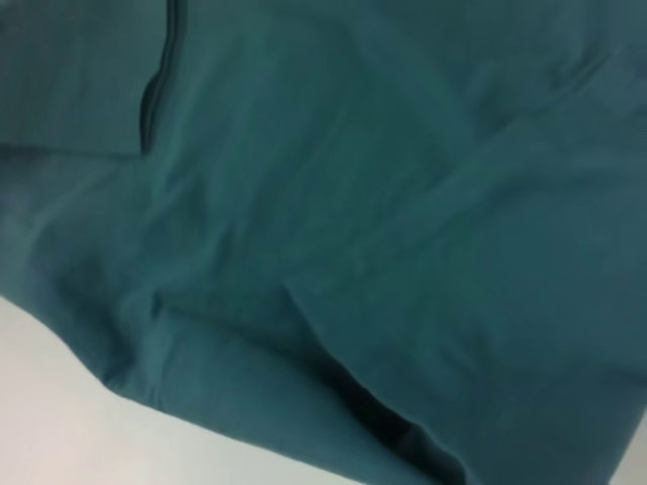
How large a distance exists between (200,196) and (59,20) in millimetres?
182

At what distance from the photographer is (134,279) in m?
0.332

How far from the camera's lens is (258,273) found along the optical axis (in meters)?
0.310

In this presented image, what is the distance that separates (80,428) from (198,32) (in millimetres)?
238

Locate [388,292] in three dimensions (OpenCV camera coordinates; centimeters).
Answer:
(2.8, 2.3, 28.5)

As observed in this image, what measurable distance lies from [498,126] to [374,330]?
0.112m

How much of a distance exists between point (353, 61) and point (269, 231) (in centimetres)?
10.3

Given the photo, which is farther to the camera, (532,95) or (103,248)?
(103,248)

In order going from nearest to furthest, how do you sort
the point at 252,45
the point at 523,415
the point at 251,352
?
the point at 523,415 → the point at 251,352 → the point at 252,45

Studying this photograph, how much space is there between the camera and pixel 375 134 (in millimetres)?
313

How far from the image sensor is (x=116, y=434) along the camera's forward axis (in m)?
0.321

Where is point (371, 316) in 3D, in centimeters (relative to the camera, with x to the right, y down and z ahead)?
(2.0, 3.4, 28.5)

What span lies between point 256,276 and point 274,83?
113 millimetres

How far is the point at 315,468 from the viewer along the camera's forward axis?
0.910 feet

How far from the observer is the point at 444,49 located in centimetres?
31.2

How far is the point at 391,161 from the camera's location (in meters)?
0.305

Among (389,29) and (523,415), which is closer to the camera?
(523,415)

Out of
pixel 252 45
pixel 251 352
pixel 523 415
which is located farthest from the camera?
pixel 252 45

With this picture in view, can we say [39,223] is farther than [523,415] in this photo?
Yes

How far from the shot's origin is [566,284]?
0.257m

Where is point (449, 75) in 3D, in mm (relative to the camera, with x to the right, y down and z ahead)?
(60, -84, 306)

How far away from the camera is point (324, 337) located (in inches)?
11.39

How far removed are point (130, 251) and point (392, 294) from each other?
15.0 cm
